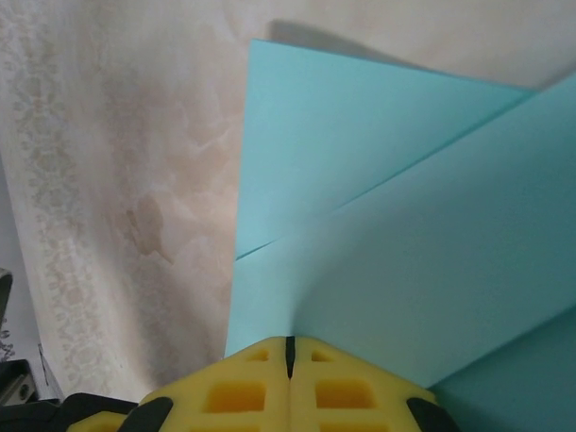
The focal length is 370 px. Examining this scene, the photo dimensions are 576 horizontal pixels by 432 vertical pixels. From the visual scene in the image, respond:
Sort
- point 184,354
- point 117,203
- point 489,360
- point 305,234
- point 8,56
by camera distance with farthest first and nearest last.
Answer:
1. point 8,56
2. point 117,203
3. point 184,354
4. point 305,234
5. point 489,360

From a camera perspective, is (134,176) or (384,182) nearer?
(384,182)

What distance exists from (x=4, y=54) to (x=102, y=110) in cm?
26.6

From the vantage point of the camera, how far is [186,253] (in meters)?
0.14

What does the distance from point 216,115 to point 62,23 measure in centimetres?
15.4

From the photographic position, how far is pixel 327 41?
0.07 m

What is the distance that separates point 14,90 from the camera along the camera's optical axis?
34.3 cm

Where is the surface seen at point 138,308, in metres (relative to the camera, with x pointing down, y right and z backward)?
(0.047, -0.076, -0.189)

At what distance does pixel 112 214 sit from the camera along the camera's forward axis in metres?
0.19

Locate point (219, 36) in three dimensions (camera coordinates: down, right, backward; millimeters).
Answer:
(-47, -18, -97)

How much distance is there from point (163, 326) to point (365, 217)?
0.421 feet

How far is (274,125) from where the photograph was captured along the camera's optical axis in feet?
0.28

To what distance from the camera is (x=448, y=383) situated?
66 millimetres

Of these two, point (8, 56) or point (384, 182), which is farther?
point (8, 56)

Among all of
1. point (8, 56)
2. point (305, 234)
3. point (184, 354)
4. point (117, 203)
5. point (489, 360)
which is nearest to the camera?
point (489, 360)

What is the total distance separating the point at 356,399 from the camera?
7.1 cm

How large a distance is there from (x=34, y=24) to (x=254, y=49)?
239mm

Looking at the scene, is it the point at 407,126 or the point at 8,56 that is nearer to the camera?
the point at 407,126

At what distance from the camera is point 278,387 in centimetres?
6.7

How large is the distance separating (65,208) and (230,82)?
23.5 cm

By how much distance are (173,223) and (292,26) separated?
0.284 feet

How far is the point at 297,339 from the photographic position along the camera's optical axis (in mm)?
89

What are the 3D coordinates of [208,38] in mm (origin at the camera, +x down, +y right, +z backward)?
(-48, -22, -101)
